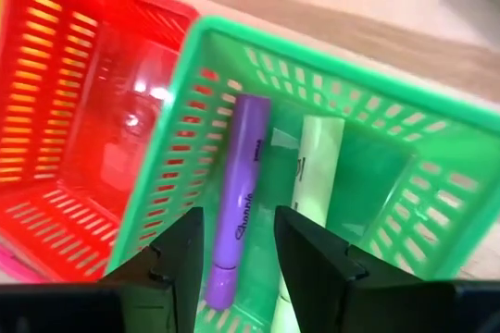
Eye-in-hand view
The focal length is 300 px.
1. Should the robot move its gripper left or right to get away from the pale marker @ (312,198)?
left
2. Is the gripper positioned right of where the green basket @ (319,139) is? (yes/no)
no
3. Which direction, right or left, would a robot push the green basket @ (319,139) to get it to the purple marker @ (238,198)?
left
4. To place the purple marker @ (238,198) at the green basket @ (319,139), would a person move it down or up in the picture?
up
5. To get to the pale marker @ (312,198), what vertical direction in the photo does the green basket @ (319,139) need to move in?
down
